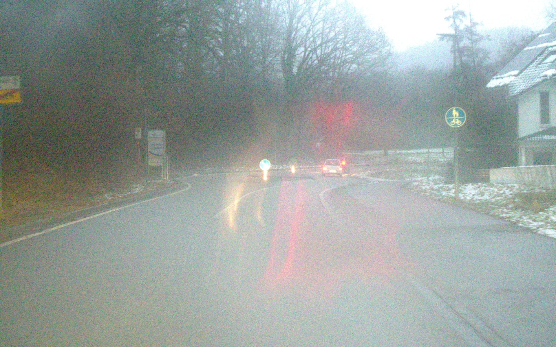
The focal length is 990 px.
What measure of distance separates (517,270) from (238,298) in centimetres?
439

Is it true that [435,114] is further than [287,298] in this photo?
Yes

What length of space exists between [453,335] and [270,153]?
46.2 m

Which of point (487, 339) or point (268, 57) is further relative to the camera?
point (268, 57)

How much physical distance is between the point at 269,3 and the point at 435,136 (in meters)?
9.47

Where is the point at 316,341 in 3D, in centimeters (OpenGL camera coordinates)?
(33, -142, -822)

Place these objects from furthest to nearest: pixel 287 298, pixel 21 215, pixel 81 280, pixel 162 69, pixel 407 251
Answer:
pixel 162 69, pixel 21 215, pixel 407 251, pixel 81 280, pixel 287 298

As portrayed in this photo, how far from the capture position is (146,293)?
11061mm

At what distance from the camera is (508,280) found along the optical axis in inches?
475

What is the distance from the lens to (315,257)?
49.3 feet

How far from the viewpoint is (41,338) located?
323 inches

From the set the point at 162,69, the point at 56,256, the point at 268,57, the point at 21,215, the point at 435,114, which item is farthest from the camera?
the point at 268,57

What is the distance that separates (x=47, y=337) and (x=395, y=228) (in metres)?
13.2

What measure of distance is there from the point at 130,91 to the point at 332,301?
32.1m

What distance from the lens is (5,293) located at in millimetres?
10581

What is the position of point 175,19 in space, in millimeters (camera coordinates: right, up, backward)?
(-5419, 8062, -53409)

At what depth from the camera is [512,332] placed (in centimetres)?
858

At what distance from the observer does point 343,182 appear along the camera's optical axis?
78.7m

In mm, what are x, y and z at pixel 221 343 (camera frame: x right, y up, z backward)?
(-444, -1392, -8007)

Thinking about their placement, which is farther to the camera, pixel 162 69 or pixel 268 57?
pixel 268 57

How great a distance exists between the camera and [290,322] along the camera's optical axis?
29.8 ft

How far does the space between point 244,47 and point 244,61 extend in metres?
1.06

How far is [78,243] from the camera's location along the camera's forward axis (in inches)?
681
